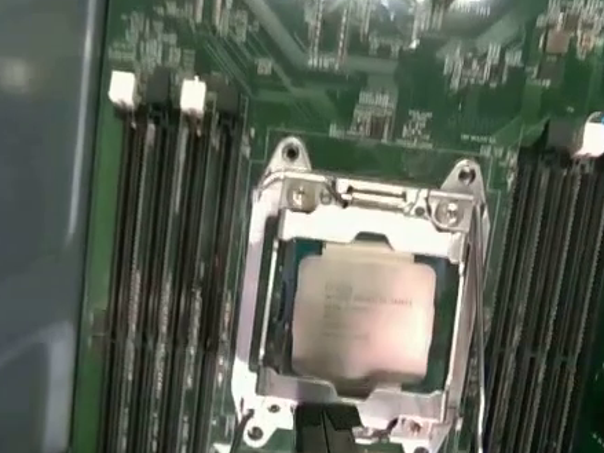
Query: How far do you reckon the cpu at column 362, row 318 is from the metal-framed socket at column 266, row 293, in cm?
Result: 3.2 cm
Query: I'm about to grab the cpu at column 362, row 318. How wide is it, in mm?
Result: Something like 46 mm.
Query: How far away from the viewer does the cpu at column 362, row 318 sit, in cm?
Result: I'd estimate 17.4 cm.
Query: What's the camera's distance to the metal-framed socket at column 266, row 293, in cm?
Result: Depth: 17.9 cm.
